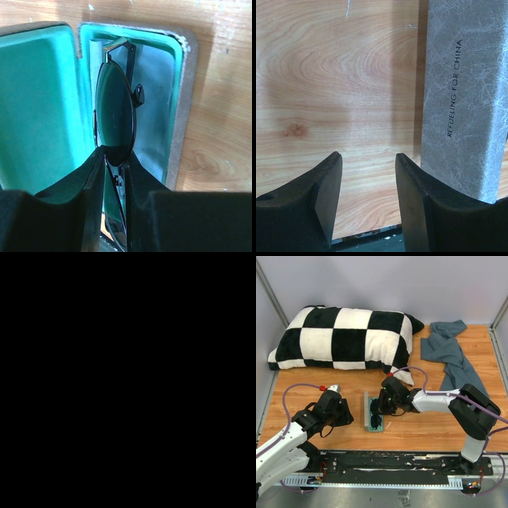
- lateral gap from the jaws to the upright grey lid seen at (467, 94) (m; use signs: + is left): -0.065
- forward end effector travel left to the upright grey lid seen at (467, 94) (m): 0.030
